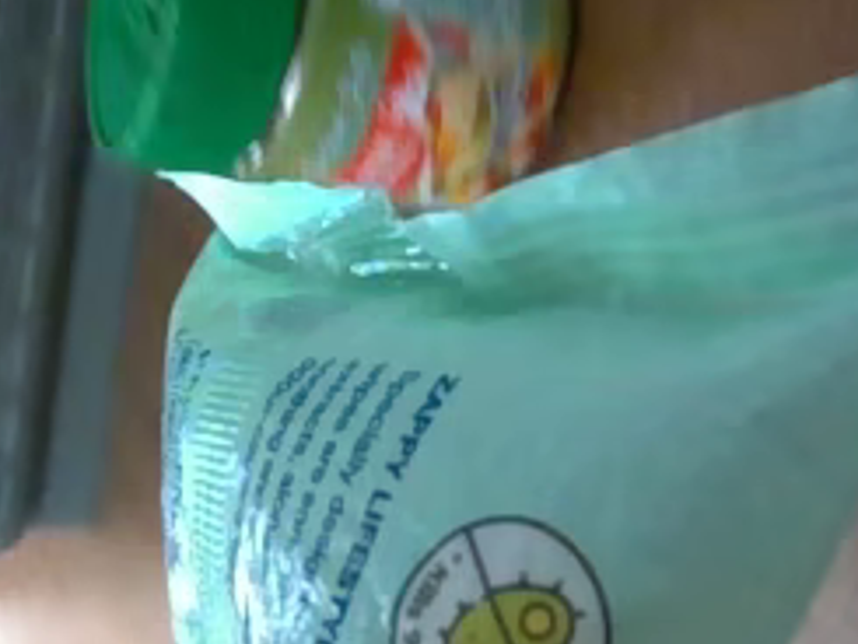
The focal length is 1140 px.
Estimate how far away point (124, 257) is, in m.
0.52
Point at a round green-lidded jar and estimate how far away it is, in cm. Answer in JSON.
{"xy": [323, 1], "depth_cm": 20.3}
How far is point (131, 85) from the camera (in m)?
0.22
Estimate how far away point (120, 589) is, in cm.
52.4
